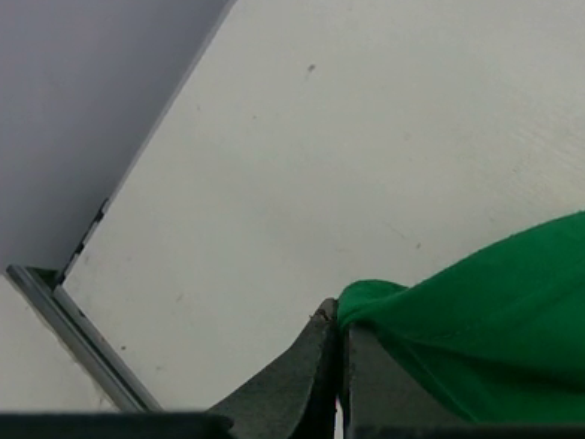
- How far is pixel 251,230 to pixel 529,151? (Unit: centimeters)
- approx. 17.2 cm
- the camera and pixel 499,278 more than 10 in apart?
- no
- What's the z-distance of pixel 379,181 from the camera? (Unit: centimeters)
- approx. 32.7 cm
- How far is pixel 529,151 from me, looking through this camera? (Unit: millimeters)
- approx. 286 mm
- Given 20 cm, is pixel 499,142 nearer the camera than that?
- no
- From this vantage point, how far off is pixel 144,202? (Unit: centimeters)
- approx. 42.0 cm
